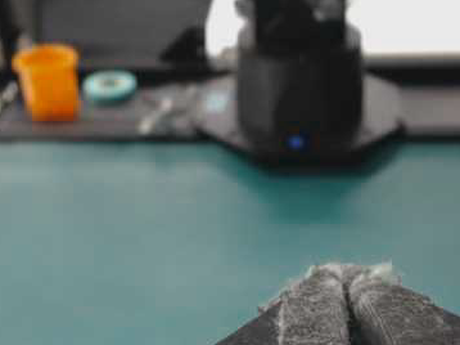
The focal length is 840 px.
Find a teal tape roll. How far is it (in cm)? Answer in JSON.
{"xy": [109, 86], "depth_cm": 90.7}
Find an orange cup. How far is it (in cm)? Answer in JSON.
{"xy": [45, 80], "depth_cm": 82.5}
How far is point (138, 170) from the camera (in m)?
0.771
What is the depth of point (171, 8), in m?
1.807
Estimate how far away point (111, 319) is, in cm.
58.9
